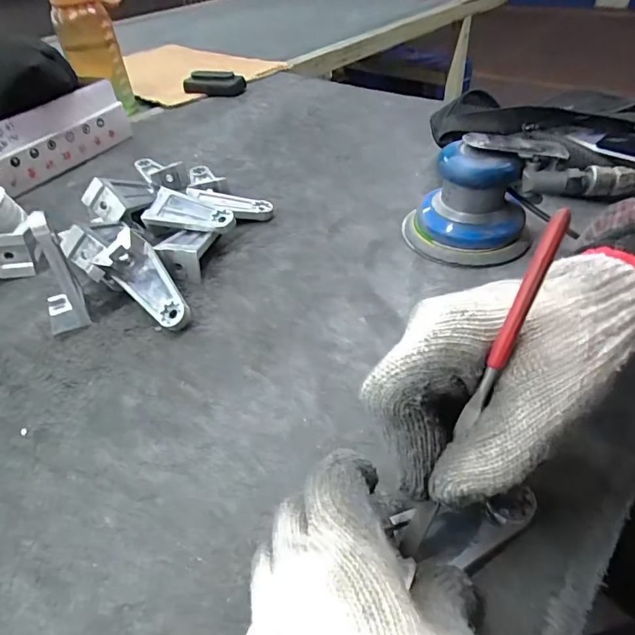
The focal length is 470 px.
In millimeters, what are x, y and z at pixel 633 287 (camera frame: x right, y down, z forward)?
(146, -14, 216)

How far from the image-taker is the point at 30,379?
354mm

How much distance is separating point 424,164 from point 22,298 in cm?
46.9

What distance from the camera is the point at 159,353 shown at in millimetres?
365

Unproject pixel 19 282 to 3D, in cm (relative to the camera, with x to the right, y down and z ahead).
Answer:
(-28.5, -3.3, 44.7)

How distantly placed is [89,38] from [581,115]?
2.423 ft

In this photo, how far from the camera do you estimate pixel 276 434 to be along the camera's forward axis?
303 millimetres

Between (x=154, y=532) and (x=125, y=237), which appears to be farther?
(x=125, y=237)

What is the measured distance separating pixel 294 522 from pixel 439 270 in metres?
0.283

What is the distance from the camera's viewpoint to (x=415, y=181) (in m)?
0.549

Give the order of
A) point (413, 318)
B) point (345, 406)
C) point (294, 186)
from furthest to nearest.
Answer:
point (294, 186) > point (345, 406) > point (413, 318)

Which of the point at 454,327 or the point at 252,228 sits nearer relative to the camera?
the point at 454,327

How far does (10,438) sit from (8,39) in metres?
0.515

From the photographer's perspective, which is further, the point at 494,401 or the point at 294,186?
the point at 294,186

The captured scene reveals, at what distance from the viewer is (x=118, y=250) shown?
15.74 inches

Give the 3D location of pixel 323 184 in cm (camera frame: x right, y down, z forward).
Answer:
(0.8, -16.3, 57.1)

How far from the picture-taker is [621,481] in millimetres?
265

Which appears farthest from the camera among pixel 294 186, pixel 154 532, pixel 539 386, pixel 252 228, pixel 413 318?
pixel 294 186

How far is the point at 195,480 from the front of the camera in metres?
0.282

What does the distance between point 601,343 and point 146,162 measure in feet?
1.891

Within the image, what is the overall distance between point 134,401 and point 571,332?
0.908 ft

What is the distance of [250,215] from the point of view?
0.501 m

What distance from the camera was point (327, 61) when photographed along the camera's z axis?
3.505 ft
